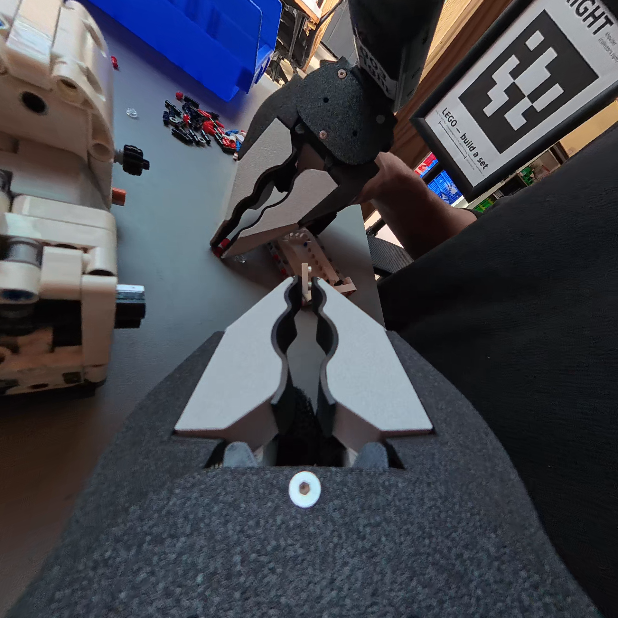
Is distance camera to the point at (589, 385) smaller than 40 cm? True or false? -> True.
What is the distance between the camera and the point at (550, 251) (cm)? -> Approximately 21.0 cm.
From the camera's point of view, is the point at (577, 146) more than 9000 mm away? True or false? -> False.
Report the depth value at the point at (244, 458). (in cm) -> 5.7 cm from the camera.
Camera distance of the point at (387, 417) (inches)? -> Its depth is about 2.6 in.
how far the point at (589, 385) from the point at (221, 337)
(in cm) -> The distance is about 22.7 cm.
